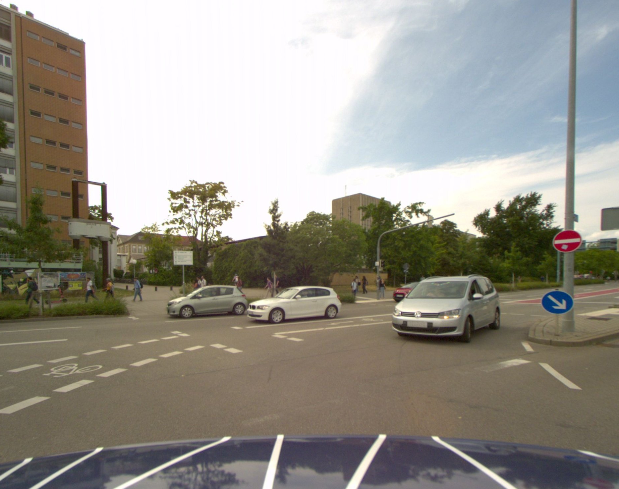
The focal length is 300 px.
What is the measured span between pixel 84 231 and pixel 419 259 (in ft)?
118

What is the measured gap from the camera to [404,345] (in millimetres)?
7562

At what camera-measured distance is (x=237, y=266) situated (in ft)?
125

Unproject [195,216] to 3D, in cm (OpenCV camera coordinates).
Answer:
(-1818, -439, 4699)

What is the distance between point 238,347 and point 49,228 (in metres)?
12.9

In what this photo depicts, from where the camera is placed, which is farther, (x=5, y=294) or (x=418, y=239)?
(x=418, y=239)

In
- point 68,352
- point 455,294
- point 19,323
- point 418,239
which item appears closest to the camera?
point 68,352

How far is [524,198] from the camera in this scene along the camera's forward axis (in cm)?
6973

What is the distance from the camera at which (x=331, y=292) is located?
1433 cm

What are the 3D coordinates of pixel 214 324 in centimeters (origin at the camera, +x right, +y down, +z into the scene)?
(-400, 331, 1196)

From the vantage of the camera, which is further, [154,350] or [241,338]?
[241,338]

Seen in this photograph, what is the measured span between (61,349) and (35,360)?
3.79 ft

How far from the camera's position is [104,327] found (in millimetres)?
10912

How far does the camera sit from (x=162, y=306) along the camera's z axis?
17.8 metres

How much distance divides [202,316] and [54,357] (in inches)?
287

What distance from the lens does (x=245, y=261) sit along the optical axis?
36.1 metres

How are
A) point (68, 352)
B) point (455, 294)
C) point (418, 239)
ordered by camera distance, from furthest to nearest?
point (418, 239), point (455, 294), point (68, 352)

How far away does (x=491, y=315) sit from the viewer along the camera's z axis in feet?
30.8

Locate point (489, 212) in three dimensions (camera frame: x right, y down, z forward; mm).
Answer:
(38715, -6473, 71508)

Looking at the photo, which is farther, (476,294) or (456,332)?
(476,294)

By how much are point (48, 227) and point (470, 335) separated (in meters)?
17.6

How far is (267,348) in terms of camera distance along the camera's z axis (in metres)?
7.38

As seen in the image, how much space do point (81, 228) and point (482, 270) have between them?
214 feet
